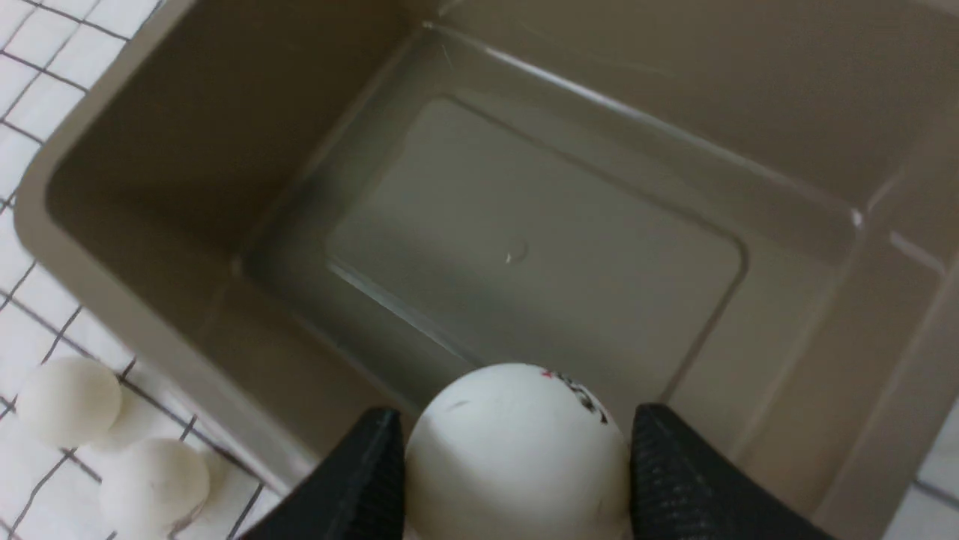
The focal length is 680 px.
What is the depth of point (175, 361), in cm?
21.3
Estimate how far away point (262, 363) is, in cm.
23.9
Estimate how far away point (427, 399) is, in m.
0.284
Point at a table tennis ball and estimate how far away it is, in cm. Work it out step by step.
Pixel: (518, 456)
Endpoints: (406, 451), (627, 451)
Size in the image = 627 - 406 = 221 px
Real size ~ 3.7 cm
Depth = focal length * real size / size in the image = 680 * 3.7 / 221 = 11.4 cm
